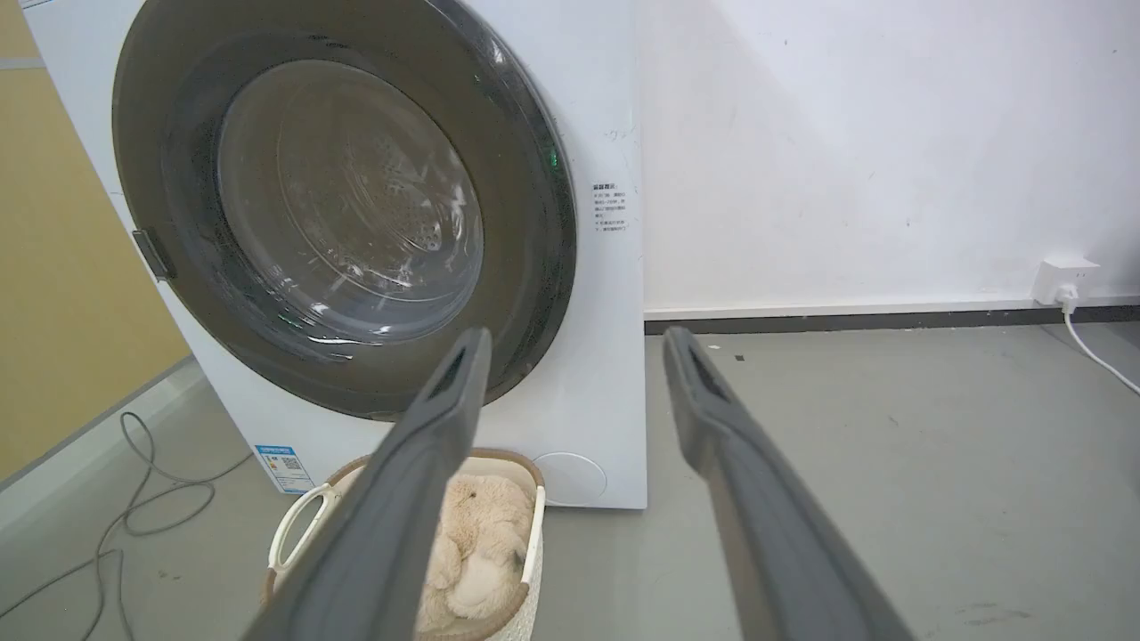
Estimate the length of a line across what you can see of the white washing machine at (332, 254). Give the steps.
Real size ≈ 54.0 cm
Edges: (140, 254), (640, 254)
Apparent size = 640 − 140 = 500 px
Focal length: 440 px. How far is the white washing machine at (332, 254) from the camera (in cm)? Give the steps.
Distance = focal length × real size / apparent size = 440 × 54.0 / 500 = 47.5 cm
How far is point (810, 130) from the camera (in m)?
0.813
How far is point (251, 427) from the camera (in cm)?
64.6
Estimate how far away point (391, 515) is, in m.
0.064
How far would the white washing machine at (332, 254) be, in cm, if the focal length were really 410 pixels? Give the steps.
Distance = focal length × real size / apparent size = 410 × 54.0 / 500 = 44.3 cm
